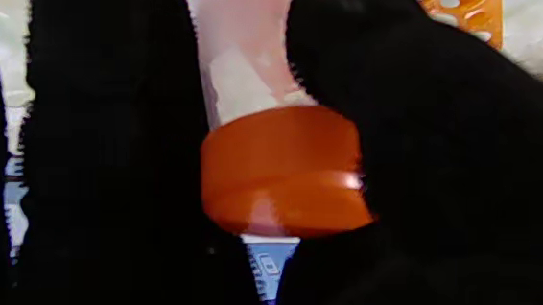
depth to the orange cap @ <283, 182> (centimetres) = 8.7
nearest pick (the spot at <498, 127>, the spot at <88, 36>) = spot at <498, 127>
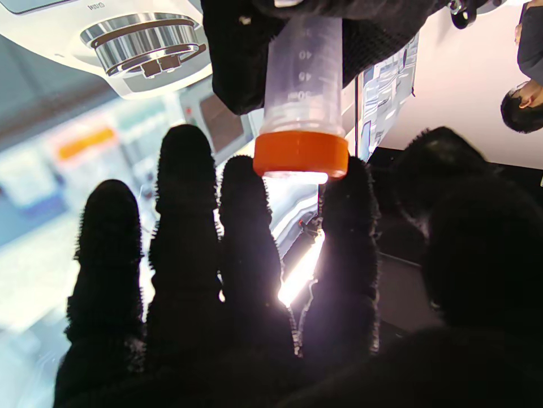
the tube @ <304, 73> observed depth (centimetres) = 10.7
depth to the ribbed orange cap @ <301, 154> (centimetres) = 10.3
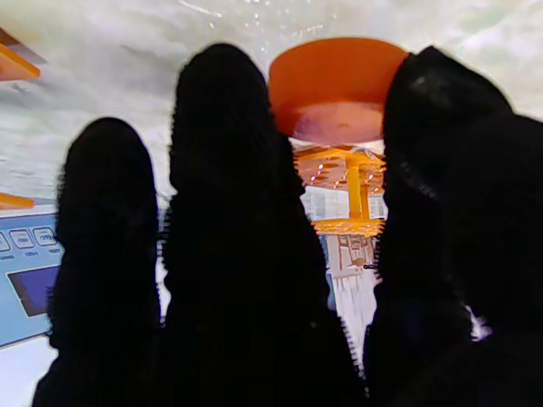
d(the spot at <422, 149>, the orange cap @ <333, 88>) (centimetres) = 2.8
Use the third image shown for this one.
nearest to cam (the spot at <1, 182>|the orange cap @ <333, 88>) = orange cap @ <333, 88>
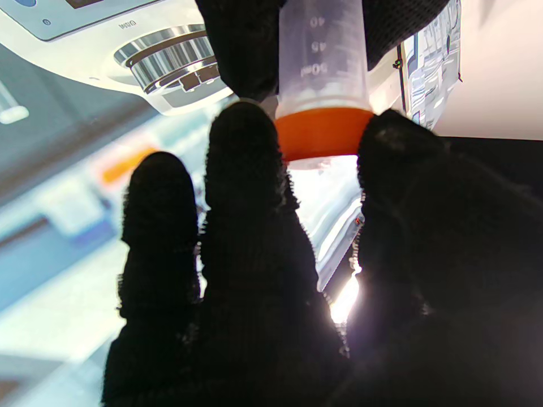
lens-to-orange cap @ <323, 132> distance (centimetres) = 10.4
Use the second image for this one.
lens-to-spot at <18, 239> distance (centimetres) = 50.5
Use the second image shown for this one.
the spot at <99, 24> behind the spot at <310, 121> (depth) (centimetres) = 46.7
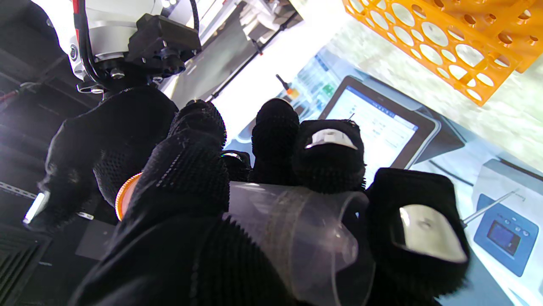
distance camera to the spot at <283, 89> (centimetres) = 110.9
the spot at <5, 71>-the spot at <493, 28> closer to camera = spot at <493, 28>
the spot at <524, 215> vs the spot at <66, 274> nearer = spot at <524, 215>
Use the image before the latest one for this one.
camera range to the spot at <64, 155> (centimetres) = 54.4
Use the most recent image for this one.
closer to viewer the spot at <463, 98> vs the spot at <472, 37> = spot at <472, 37>
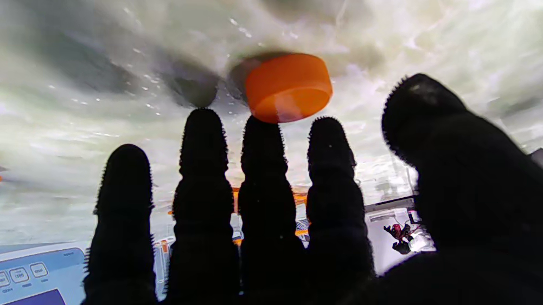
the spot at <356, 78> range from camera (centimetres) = 13.3
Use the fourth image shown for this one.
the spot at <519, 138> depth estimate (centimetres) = 306.3
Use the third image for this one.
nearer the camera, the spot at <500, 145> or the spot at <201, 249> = spot at <500, 145>
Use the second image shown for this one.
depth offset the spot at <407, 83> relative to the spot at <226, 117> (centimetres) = 175.4
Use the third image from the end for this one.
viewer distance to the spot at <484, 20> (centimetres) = 260.9
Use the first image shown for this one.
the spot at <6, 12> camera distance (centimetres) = 23.5
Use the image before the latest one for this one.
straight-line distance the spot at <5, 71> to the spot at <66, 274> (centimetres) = 211.0
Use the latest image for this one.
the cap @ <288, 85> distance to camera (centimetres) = 10.1
